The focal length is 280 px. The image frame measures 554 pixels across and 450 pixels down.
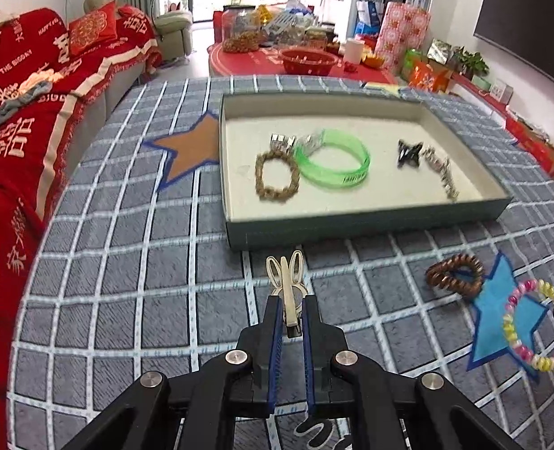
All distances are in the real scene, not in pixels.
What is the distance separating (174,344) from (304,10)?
149.5 cm

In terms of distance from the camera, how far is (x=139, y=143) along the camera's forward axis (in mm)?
295

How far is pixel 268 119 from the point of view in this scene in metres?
0.327

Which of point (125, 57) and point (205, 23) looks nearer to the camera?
point (125, 57)

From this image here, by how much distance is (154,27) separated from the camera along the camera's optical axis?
1649 millimetres

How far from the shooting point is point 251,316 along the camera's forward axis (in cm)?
16.9

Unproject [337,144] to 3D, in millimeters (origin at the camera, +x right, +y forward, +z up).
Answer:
(65, 288, 88)

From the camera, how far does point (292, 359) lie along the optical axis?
0.496 ft

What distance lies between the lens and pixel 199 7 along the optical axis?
10.768 feet

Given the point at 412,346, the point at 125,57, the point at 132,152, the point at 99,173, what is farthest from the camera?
the point at 125,57

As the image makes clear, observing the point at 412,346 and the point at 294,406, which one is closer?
the point at 294,406

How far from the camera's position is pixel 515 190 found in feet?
0.928

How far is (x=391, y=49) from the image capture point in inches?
80.00

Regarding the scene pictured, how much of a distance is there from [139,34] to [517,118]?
270.1 cm

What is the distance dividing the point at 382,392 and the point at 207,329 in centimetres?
12.9

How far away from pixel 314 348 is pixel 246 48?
3.907ft

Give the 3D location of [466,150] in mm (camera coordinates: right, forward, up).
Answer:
(237, 279, 96)

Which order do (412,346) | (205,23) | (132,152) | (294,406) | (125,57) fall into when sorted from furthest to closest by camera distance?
1. (205,23)
2. (125,57)
3. (132,152)
4. (412,346)
5. (294,406)

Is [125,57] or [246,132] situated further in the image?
[125,57]

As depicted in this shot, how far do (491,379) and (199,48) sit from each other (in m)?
3.421

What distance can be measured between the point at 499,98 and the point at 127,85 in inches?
105.44

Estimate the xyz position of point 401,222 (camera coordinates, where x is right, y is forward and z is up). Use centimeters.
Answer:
(10.0, 20.7, 0.2)

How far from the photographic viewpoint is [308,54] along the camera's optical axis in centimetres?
78.9
